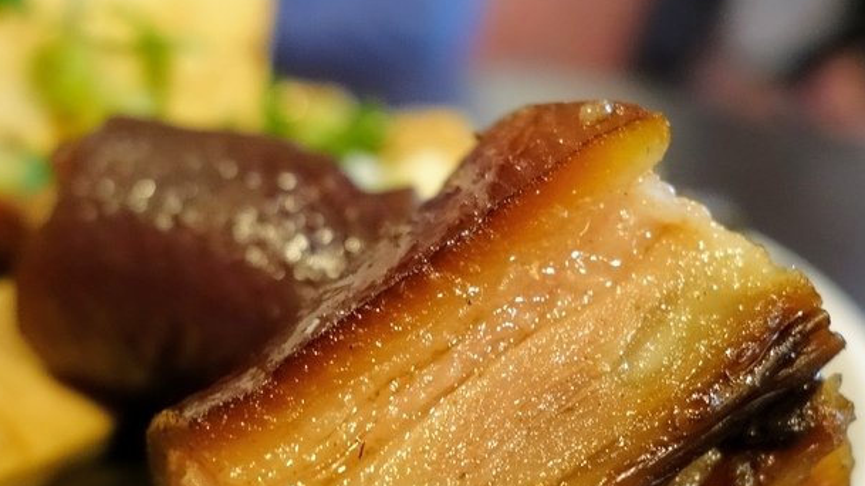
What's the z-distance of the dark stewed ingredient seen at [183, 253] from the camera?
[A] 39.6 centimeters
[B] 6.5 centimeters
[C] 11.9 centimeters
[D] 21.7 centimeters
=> [C]
